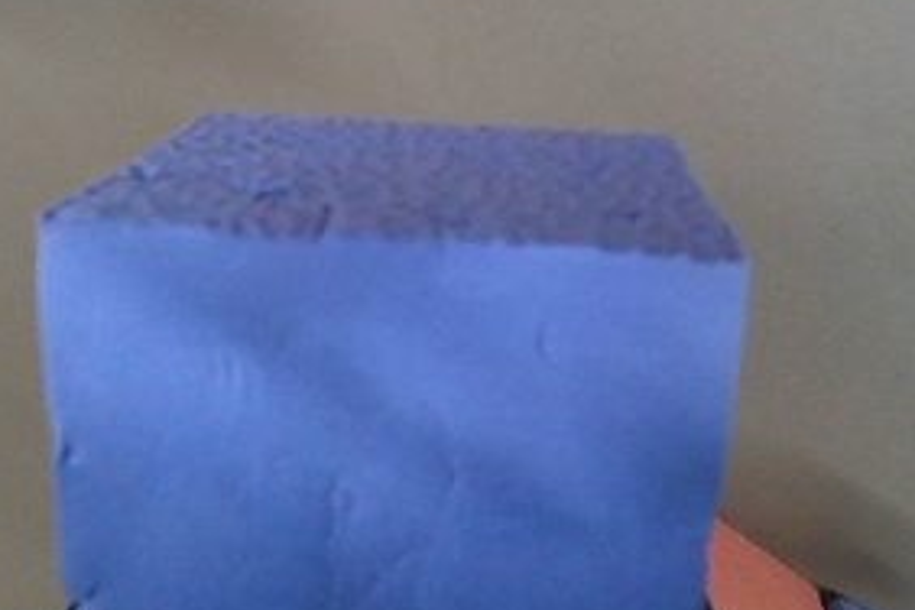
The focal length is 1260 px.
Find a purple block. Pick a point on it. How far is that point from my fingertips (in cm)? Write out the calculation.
Where the fingertips would meet: at (411, 603), depth ≈ 16.4 cm
Purple block: at (390, 381), depth ≈ 10.4 cm
Forward = object depth - fingertip depth = 10.4 - 16.4 = -6.0 cm
Right of the fingertips ≈ 0.2 cm
Down from the fingertips ≈ -4.1 cm
Total distance = √(forward² + right² + down²) = √((-6.0)² + 0.2² + (-4.1)²) = 7.3 cm
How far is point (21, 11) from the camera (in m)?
0.320
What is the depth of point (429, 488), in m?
0.105
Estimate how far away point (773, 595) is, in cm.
36.3
